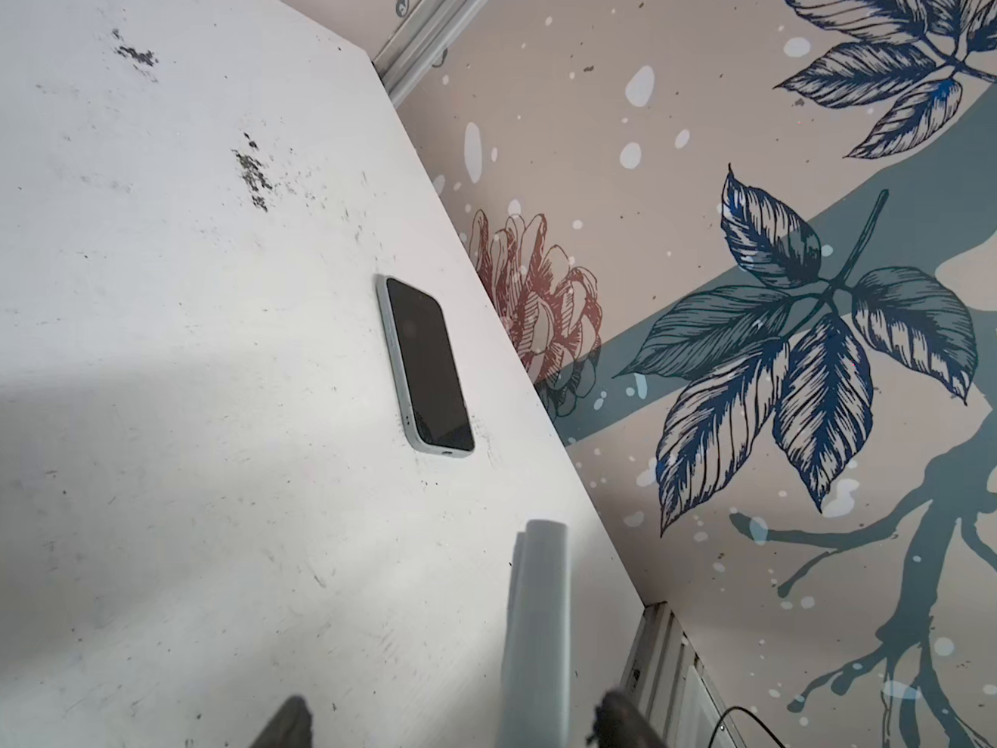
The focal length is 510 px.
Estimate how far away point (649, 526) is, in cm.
63.1
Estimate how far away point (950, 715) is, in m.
0.511
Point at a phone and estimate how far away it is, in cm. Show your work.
Pixel: (422, 361)
Edge pixels: (406, 284), (443, 454)
Span in pixels = √((443 - 406)² + (454 - 284)²) = 174 px
Real span ≈ 14.9 cm
Depth = focal length · real span / span in pixels = 510 · 14.9 / 174 = 43.7 cm
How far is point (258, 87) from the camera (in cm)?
42.1
